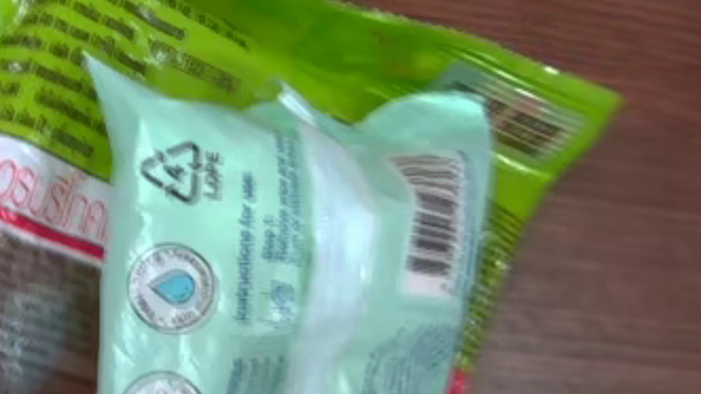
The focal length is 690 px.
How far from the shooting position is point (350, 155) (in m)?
0.120

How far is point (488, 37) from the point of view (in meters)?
0.201

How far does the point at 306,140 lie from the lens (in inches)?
4.52

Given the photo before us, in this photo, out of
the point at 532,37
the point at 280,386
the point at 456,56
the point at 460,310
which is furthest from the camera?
the point at 532,37

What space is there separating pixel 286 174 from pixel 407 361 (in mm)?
40

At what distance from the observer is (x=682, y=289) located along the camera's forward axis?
0.216 meters

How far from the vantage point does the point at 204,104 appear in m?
0.110

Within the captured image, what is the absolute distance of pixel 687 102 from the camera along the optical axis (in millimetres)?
226

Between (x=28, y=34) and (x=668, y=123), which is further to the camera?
(x=668, y=123)

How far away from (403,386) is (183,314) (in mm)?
44

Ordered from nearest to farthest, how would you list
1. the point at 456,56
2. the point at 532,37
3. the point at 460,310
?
the point at 460,310
the point at 456,56
the point at 532,37

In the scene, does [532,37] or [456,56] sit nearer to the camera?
[456,56]

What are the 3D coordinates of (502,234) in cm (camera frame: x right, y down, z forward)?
(3.5, 0.9, 17.1)

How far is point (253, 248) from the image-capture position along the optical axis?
0.103 m

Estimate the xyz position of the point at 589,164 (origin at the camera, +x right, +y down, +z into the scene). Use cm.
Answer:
(6.5, -0.9, 20.9)

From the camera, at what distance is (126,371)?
9.5cm

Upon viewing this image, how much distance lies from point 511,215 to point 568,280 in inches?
1.55

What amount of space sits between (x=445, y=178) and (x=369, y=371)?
0.121 ft

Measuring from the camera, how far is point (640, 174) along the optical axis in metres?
0.215

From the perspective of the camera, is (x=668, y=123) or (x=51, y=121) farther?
(x=668, y=123)

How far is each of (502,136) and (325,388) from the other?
7.9 cm

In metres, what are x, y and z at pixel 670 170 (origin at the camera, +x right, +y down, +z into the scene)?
(0.091, -0.007, 0.220)
